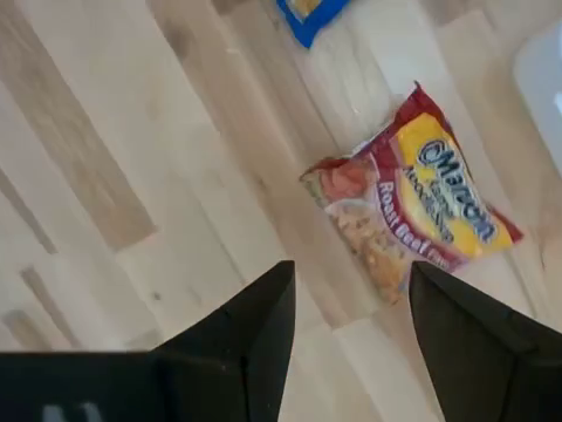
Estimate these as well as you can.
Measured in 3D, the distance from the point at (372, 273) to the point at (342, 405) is 5.3 inches.
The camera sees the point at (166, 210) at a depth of 12.5 inches.
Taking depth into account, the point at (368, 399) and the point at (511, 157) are 9.2 inches apart.
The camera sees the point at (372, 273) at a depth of 10.8 inches.
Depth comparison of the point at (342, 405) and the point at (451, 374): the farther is the point at (342, 405).
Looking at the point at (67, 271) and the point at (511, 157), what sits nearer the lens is the point at (511, 157).
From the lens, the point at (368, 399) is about 12.7 inches away.
